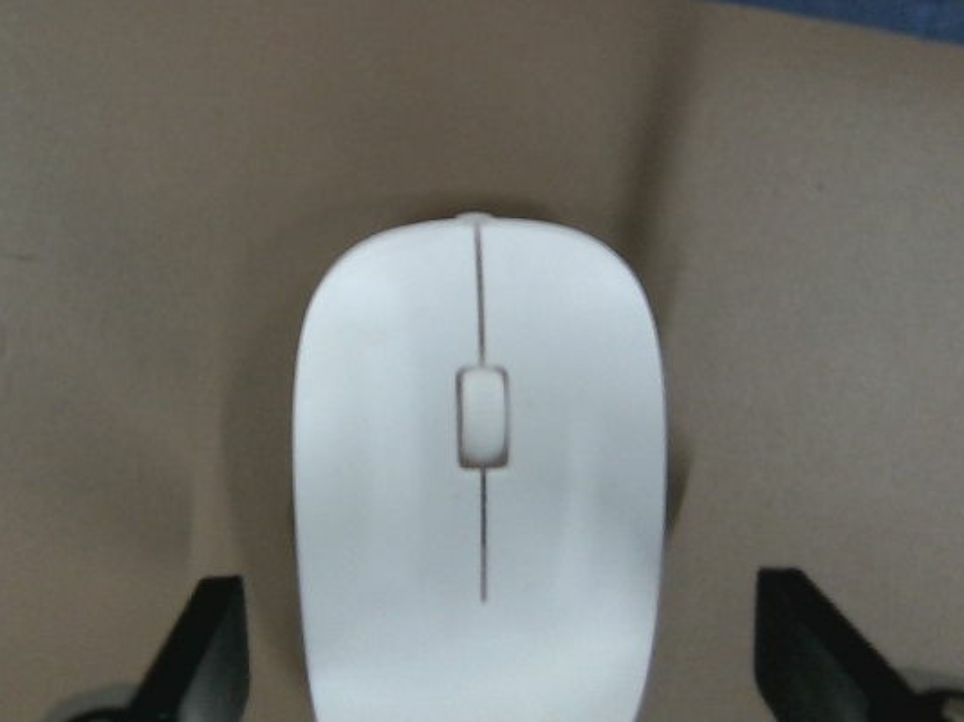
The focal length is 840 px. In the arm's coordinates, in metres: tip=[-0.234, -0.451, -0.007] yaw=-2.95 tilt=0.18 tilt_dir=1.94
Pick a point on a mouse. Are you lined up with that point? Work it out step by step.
Mouse: pixel (479, 405)
Going straight down, the gripper lands at: (495, 590)
Error right in the image ~ -0.005 m
Error up in the image ~ 0.049 m
Image right, in the arm's axes = (cos(yaw), sin(yaw)) = (cos(-2.95), sin(-2.95)) = (-0.982, -0.190)
Image up, in the arm's axes = (-sin(yaw), cos(yaw)) = (0.190, -0.982)
Move = error right * image right + error up * image up = -0.005 * (-0.982, -0.190) + 0.049 * (0.190, -0.982) = (0.014, -0.047) m
Goal = tip + move = (-0.234, -0.451) + (0.014, -0.047) = (-0.220, -0.498) m
Length of the move = sqrt(0.014**2 + (-0.047)**2) = 0.049 m
Lined up (within 0.02 m)? 0.049 >= 0.02, so no
